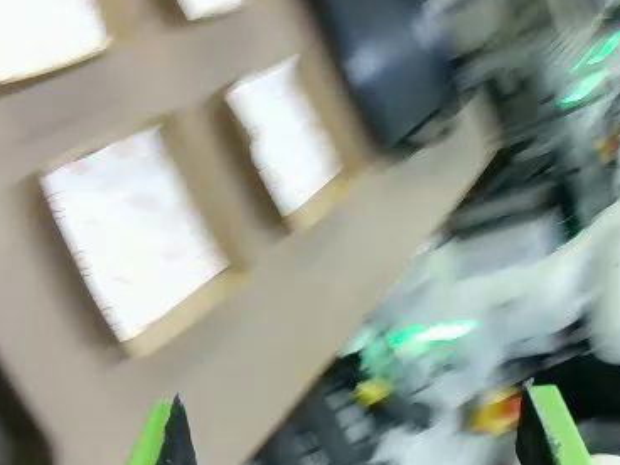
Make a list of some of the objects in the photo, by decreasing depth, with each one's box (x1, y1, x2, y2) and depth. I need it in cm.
yellow object: [468, 388, 521, 435], 102.5 cm
yellow object: [355, 379, 391, 408], 79.3 cm
small cardboard box: [214, 57, 355, 229], 59.5 cm
small cardboard box: [39, 116, 246, 355], 44.2 cm

